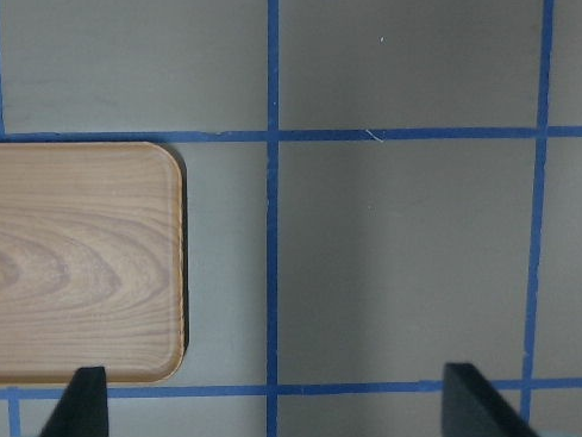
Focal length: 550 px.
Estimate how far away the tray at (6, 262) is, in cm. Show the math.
Real span ≈ 22.2 cm
Edge pixels: (13, 145), (14, 383)
Span in pixels = √((14 − 13)² + (383 − 145)²) = 238 px
Distance from the camera = focal length × real span ÷ span in pixels = 550 × 22.2 ÷ 238 = 51.3 cm
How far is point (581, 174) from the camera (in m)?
0.50
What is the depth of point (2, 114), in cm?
48.8
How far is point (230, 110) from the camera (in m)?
0.49
